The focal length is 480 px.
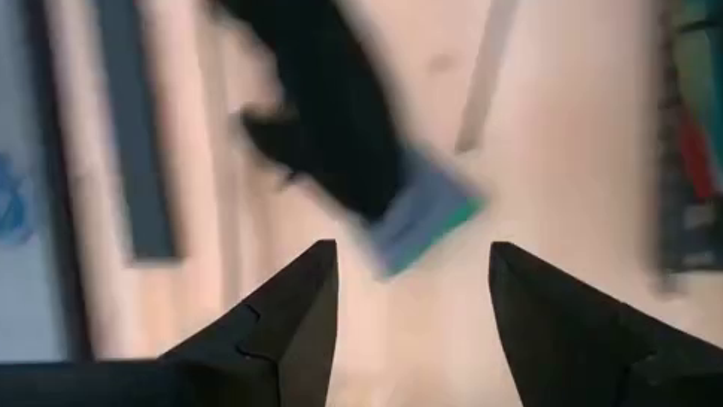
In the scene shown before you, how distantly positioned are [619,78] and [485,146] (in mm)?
82

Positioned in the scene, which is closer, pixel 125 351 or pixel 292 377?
pixel 292 377

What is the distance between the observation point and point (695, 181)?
25.1cm

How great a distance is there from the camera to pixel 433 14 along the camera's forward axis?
0.290m

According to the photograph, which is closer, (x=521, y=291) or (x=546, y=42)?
(x=521, y=291)

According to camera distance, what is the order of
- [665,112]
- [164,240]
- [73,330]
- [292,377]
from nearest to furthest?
[292,377] < [665,112] < [164,240] < [73,330]

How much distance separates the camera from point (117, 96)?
38.5cm

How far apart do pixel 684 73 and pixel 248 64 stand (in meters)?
0.270

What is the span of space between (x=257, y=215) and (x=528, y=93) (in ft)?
0.672

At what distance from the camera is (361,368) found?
0.346 meters

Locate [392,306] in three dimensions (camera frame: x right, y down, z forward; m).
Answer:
(0.021, 0.069, 0.329)

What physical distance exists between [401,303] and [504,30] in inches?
7.26

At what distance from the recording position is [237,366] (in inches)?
2.21

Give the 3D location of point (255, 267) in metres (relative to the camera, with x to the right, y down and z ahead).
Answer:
(-0.078, 0.047, 0.364)

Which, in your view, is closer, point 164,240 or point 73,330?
point 164,240

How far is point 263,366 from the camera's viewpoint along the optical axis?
0.188 ft

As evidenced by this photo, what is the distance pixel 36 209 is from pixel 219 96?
219mm

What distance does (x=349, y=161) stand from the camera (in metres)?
0.306

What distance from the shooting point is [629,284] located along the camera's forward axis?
275 millimetres

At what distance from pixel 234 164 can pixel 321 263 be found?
11.10 inches

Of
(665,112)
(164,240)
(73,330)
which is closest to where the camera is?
(665,112)

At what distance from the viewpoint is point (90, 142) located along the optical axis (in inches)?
15.91

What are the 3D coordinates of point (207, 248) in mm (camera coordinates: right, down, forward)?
(-118, 34, 377)
